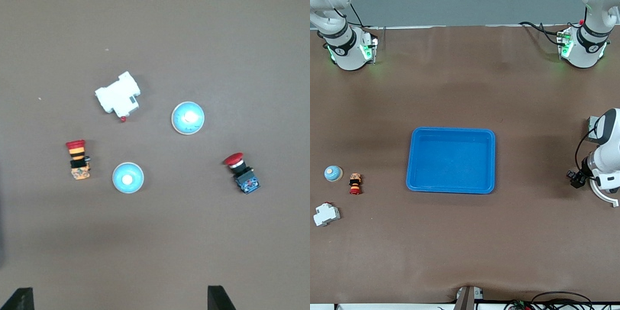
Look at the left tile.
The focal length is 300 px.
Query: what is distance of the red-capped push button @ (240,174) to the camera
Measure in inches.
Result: around 23 inches
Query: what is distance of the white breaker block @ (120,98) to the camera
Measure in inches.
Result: around 22 inches
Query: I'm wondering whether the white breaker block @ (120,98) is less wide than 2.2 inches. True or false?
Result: false
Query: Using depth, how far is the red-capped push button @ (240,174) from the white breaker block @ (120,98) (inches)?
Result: around 11 inches
